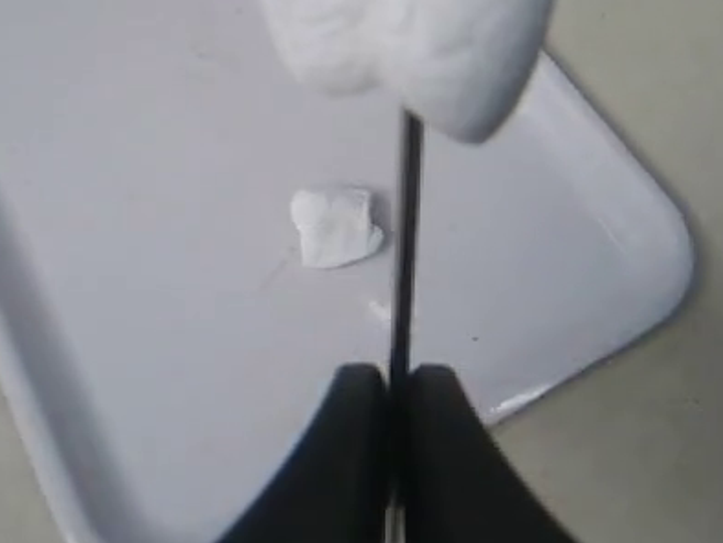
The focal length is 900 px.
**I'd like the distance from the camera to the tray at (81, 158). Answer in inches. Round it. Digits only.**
11

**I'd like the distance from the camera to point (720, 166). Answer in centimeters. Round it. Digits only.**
29

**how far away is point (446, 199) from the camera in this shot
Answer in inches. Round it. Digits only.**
11

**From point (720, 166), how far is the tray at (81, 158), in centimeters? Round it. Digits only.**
20

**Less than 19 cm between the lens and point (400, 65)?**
Yes

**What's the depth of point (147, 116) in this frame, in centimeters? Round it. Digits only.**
29

